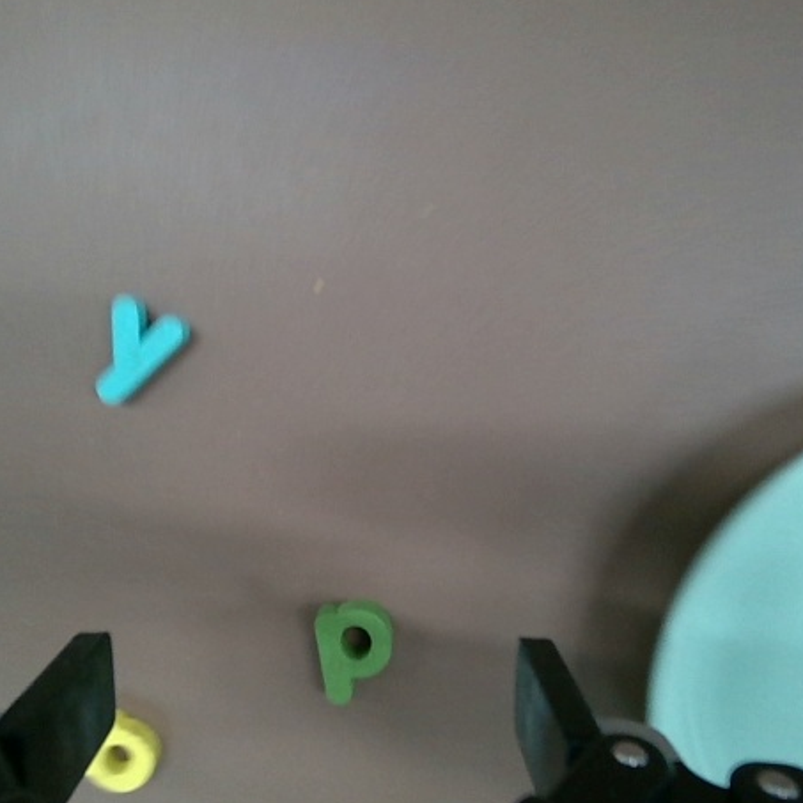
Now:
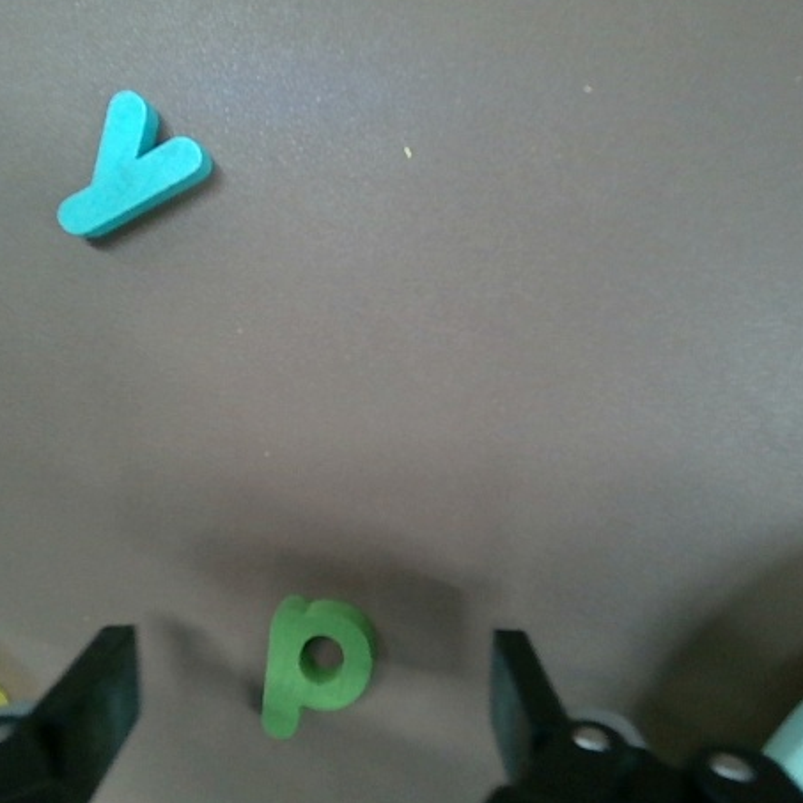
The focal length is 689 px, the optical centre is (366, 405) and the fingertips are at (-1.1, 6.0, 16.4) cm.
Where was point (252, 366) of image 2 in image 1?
[253, 455]
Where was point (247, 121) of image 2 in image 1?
[206, 296]
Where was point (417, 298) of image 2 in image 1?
[353, 380]
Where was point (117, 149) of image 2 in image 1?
[125, 336]
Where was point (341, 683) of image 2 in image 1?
[373, 656]
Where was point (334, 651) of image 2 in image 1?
[364, 635]
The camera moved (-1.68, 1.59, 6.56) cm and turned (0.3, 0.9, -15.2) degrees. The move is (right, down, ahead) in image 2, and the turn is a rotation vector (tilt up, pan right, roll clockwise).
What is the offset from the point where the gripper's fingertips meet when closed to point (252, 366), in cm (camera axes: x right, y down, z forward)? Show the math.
Match in image 1: (253, 455)
Lens distortion: small
Corrected for the turn = (253, 455) rotated by (-0.3, -0.9, 15.2) degrees = (232, 426)
Disparity in y = 426 - 366 = 60 px
Pixels from centre = 426 - 405 = 21 px
Depth = (focal length × move down - pixels from centre × move ahead) / disparity = (689 × 1.59 - 21 × 6.56) / 60 = (1095.51 - 137.76) / 60 = 957.75 / 60 = 16.0 cm
Right of the camera = (x - centre x) × depth / focal length = (252 - 366) × 16.0 / 689 = -2.6 cm
Down from the camera = (y - centre y) × depth / focal length = (366 - 405) × 16.0 / 689 = -0.9 cm
Offset = (right, down, depth) - fingertips = (-2.6, -0.9, 16.0) - (-1.1, 6.0, 16.4) = (-1.5, -6.9, -0.4) cm
Between the fingers? no
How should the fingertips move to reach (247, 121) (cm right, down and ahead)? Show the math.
Match in image 1: (206, 296)
Lens distortion: small
Corrected for the turn = (206, 296) rotated by (-0.3, -0.9, 15.2) degrees = (229, 260)
Disparity in y = 260 - 121 = 139 px
Pixels from centre = 260 - 405 = -145 px
Depth = (focal length × move down - pixels from centre × move ahead) / disparity = (689 × 1.59 - (-145) × 6.56) / 139 = (1095.51 - (-951.2)) / 139 = 2046.71 / 139 = 14.7 cm
Right of the camera = (x - centre x) × depth / focal length = (247 - 366) × 14.7 / 689 = -2.5 cm
Down from the camera = (y - centre y) × depth / focal length = (121 - 405) × 14.7 / 689 = -6.1 cm
Offset = (right, down, depth) - fingertips = (-2.5, -6.1, 14.7) - (-1.1, 6.0, 16.4) = (-1.4, -12.1, -1.7) cm
Between the fingers? no
